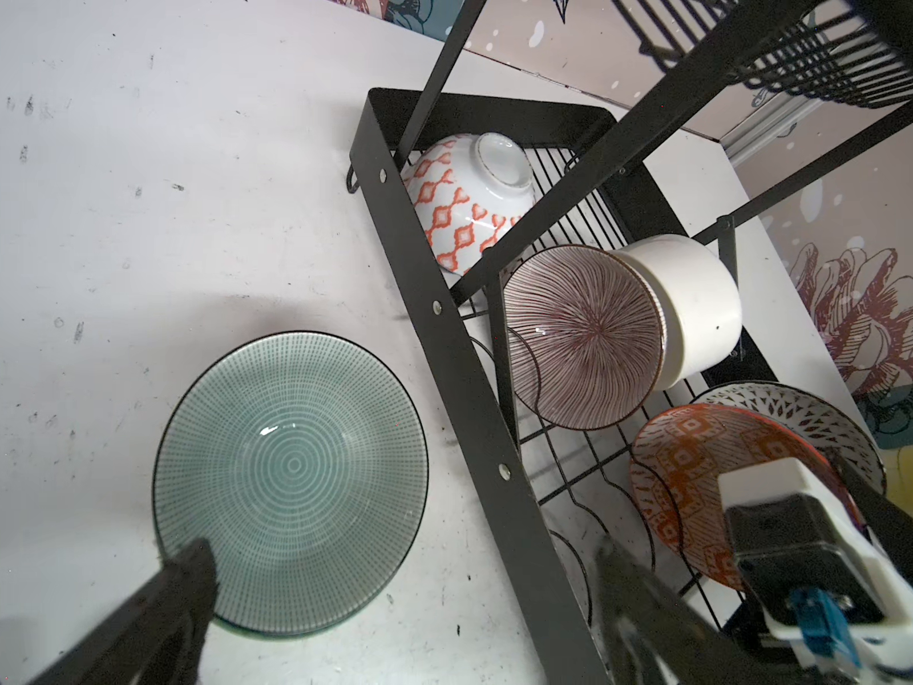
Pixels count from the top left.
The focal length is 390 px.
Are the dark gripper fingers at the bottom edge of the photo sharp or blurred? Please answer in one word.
Blurred
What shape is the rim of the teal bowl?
The rim of the teal bowl is round.
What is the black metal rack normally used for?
Drying and storing dishes
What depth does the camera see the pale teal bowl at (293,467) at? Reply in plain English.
Estimated at 20.0 cm.
